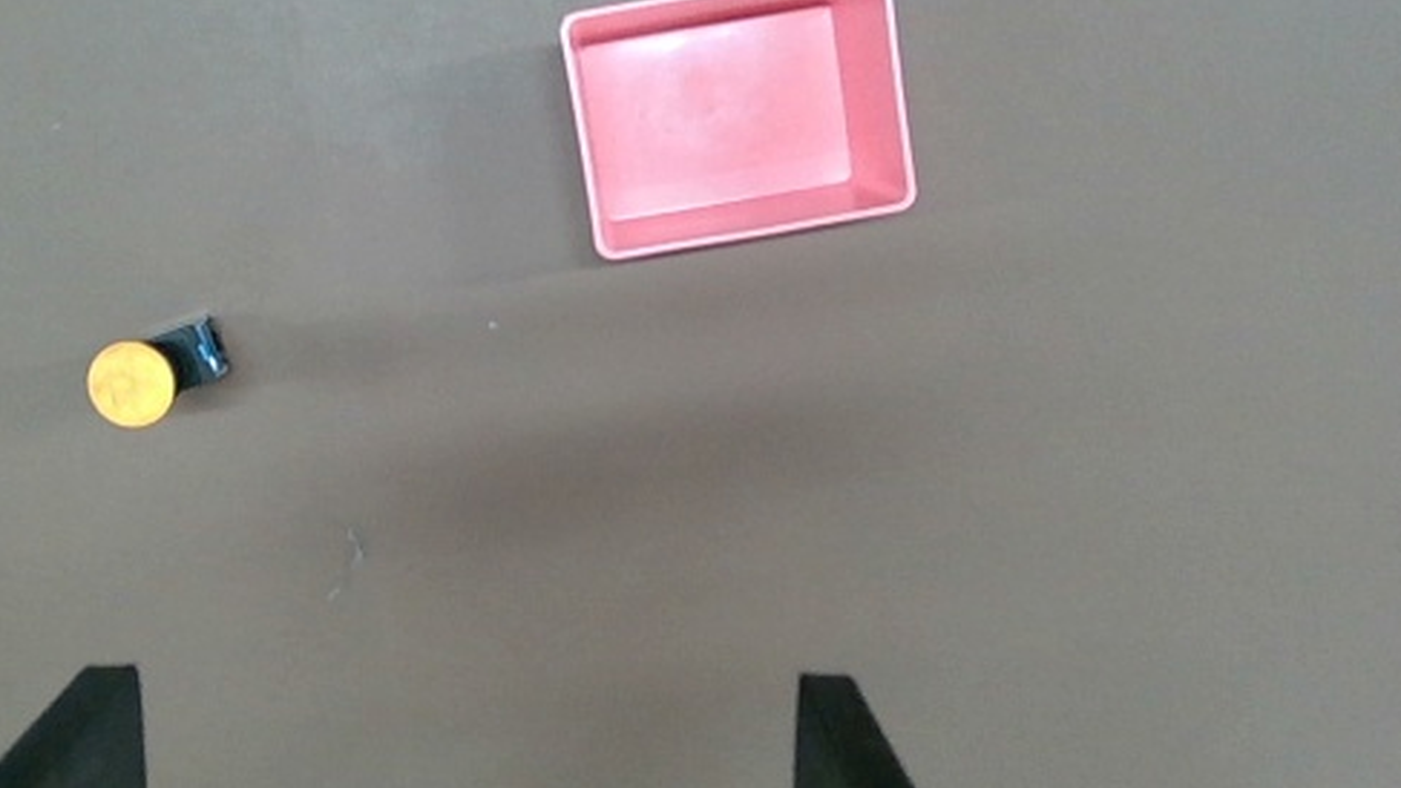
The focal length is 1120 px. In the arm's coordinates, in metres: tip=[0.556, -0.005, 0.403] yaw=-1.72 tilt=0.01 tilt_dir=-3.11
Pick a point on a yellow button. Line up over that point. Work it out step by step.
Yellow button: at (128, 381)
Where the gripper would land: (523, 313)
Error right in the picture ≈ -0.173 m
Error up in the picture ≈ -0.017 m
Picture right, in the arm's axes = (cos(yaw), sin(yaw)) = (cos(-1.72), sin(-1.72)) = (-0.149, -0.989)
Picture up, in the arm's axes = (-sin(yaw), cos(yaw)) = (0.989, -0.149)
Move = error right · picture right + error up · picture up = -0.173 · (-0.149, -0.989) + (-0.017) · (0.989, -0.149) = (0.009, 0.174) m
New position = tip + move = (0.556, -0.005) + (0.009, 0.174) = (0.565, 0.169) m
Distance to move = √(0.009² + 0.174²) = 0.174 m
Lined up to begin with (within 0.02 m)? 0.174 ≥ 0.02, so no
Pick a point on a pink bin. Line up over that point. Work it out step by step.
Pink bin: at (740, 107)
Where the gripper would land: (523, 313)
Error right in the picture ≈ 0.109 m
Error up in the picture ≈ 0.101 m
Picture right, in the arm's axes = (cos(yaw), sin(yaw)) = (cos(-1.72), sin(-1.72)) = (-0.149, -0.989)
Picture up, in the arm's axes = (-sin(yaw), cos(yaw)) = (0.989, -0.149)
Move = error right · picture right + error up · picture up = 0.109 · (-0.149, -0.989) + 0.101 · (0.989, -0.149) = (0.084, -0.123) m
New position = tip + move = (0.556, -0.005) + (0.084, -0.123) = (0.640, -0.128) m
Distance to move = √(0.084² + (-0.123)²) = 0.149 m
Lined up to begin with (within 0.02 m)? 0.149 ≥ 0.02, so no
